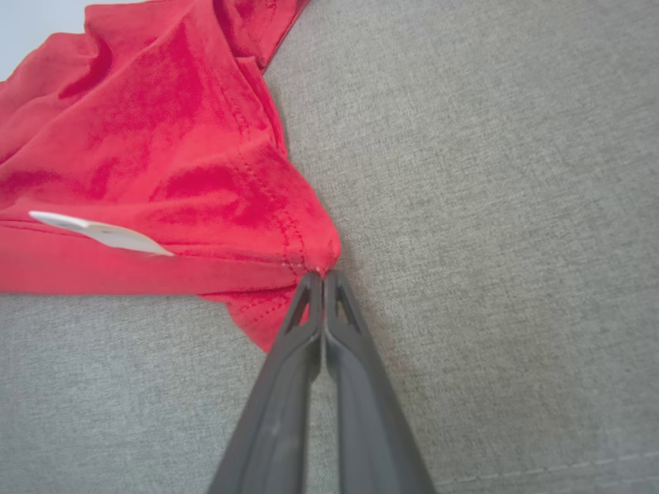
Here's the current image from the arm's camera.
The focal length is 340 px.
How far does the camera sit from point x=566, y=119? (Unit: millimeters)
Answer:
about 114 mm
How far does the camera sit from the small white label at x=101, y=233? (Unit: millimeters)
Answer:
about 151 mm
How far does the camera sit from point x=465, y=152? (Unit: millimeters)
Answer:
about 122 mm
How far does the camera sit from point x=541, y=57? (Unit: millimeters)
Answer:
about 128 mm
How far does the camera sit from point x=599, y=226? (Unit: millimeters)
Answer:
about 98 mm
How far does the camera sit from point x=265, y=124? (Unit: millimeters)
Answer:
about 157 mm
